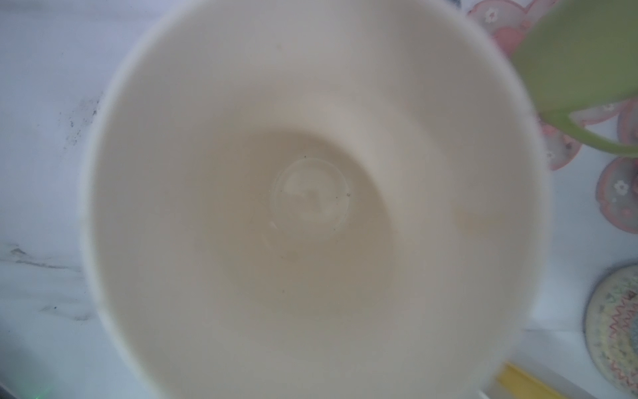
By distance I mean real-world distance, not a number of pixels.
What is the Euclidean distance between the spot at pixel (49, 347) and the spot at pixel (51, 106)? roughly 0.225 metres
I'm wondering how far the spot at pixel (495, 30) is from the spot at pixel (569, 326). Roughly 0.253 metres in a straight line.
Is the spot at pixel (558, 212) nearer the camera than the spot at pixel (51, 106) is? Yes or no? yes
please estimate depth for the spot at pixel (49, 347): Maybe 0.218 metres.
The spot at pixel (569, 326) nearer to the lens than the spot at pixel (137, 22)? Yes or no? yes
